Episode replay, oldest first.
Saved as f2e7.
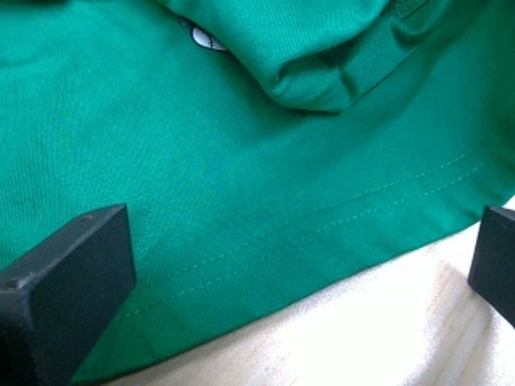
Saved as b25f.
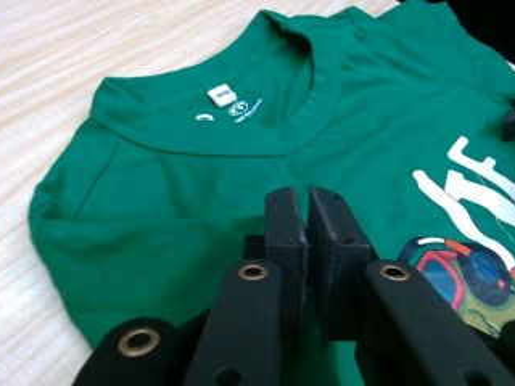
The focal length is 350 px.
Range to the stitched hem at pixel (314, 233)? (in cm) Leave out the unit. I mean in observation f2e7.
9.9
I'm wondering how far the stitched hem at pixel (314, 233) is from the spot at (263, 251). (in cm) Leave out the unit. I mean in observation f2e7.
1.5
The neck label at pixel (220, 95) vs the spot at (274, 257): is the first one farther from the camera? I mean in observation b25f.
Yep.
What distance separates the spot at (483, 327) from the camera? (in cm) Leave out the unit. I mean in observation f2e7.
8.9
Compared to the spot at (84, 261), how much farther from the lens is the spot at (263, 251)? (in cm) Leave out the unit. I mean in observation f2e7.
3.3
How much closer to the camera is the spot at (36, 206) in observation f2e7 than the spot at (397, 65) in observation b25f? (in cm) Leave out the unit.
15.1
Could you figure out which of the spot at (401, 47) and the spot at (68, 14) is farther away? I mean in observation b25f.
spot at (401, 47)
